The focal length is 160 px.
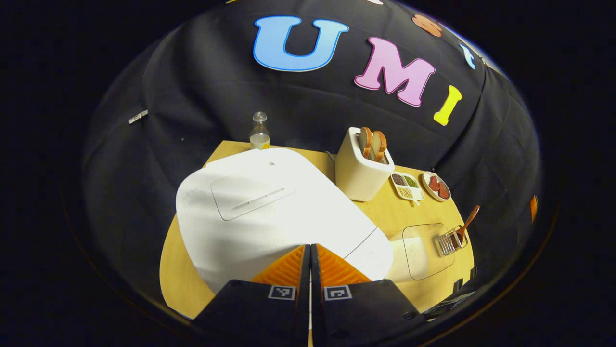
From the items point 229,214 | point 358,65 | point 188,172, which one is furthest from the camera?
point 188,172

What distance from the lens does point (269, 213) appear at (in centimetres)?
18.2

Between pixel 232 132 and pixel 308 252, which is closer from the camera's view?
pixel 308 252

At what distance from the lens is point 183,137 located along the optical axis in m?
0.519

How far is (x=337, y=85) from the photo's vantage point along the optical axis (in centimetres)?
46.6

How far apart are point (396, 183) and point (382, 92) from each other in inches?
16.83

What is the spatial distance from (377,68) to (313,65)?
0.246 m

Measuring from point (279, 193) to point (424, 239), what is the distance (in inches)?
19.13

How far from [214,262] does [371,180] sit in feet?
1.303

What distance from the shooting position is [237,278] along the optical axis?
0.111 meters

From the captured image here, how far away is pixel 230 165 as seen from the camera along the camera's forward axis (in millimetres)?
234

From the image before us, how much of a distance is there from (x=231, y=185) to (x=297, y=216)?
0.352ft

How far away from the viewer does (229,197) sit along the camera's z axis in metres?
0.188

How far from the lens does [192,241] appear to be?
0.127 metres

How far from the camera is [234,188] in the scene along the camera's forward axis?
20.1cm

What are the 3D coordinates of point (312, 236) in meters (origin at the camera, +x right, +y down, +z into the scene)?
(0.004, 0.080, 0.167)

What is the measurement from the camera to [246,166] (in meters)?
0.238

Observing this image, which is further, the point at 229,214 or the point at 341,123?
the point at 341,123

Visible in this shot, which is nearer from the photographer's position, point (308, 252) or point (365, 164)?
point (308, 252)

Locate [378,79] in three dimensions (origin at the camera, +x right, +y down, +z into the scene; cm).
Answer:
(26.9, -42.4, 44.1)

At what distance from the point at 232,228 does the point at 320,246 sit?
0.104 meters

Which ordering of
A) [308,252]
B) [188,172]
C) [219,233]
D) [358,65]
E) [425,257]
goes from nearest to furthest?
1. [308,252]
2. [219,233]
3. [425,257]
4. [358,65]
5. [188,172]

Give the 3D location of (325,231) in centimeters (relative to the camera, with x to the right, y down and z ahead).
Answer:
(2.0, 7.6, 17.4)
